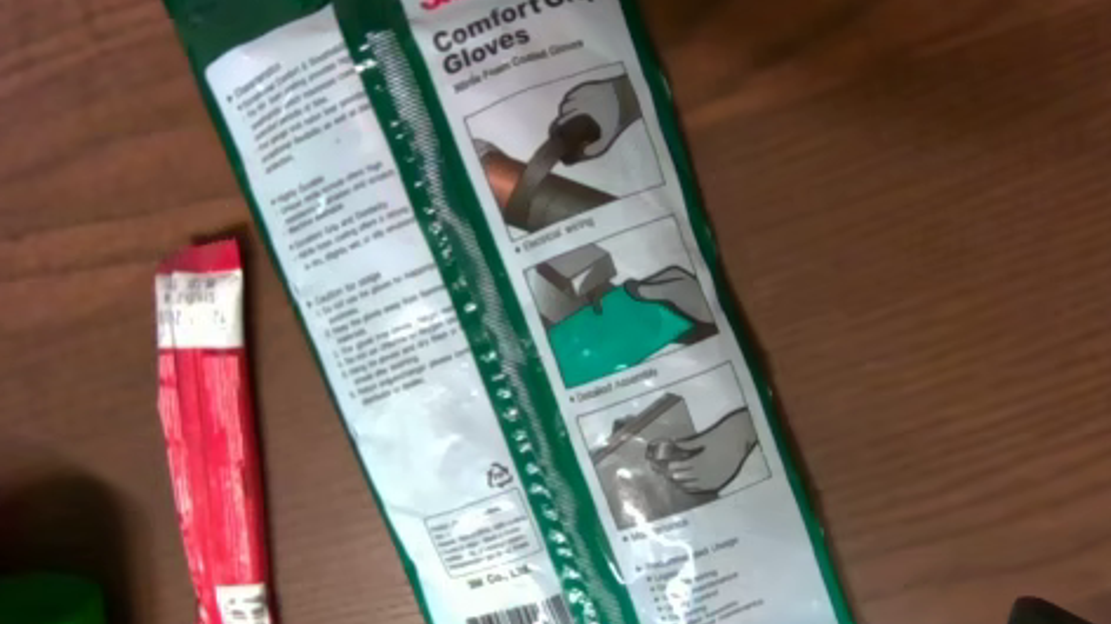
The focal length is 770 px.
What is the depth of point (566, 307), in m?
0.230
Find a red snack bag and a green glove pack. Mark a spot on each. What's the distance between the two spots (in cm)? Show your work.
Red snack bag: pixel (196, 286), depth ~ 24.5 cm
Green glove pack: pixel (443, 114), depth ~ 22.5 cm
Gap in the image plane ~ 9.6 cm
Depth gap = 24.5 - 22.5 = 2.0 cm
Total distance = sqrt(gap in the image plane**2 + depth gap**2) = sqrt(9.6**2 + 2.0**2) = 9.8 cm
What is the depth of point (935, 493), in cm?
24.8
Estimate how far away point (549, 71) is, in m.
0.220
